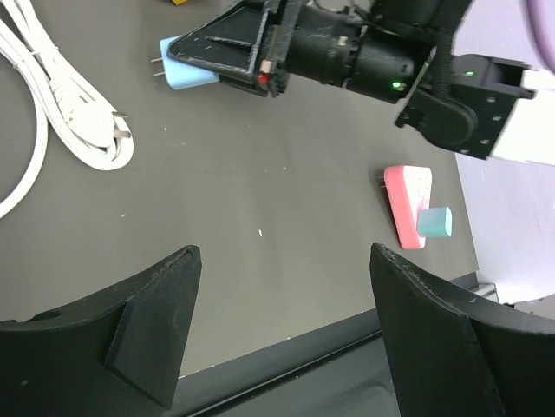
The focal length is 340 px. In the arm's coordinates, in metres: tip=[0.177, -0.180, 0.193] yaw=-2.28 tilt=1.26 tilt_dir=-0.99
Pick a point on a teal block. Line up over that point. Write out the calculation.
Teal block: at (435, 222)
Spot straight below the gripper: (146, 278)
Offset right in the picture ≈ 0.386 m
Offset up in the picture ≈ 0.097 m
Picture right, in the arm's axes = (cos(yaw), sin(yaw)) = (cos(-2.28), sin(-2.28)) = (-0.651, -0.759)
Picture up, in the arm's axes = (-sin(yaw), cos(yaw)) = (0.759, -0.651)
Move = offset right × picture right + offset up × picture up = 0.386 × (-0.651, -0.759) + 0.097 × (0.759, -0.651) = (-0.178, -0.356) m
New position = tip + move = (0.177, -0.180) + (-0.178, -0.356) = (-0.001, -0.536) m
Distance to move = √((-0.178)² + (-0.356)²) = 0.398 m
Lined up to begin with (within 0.02 m)? 0.398 ≥ 0.02, so no
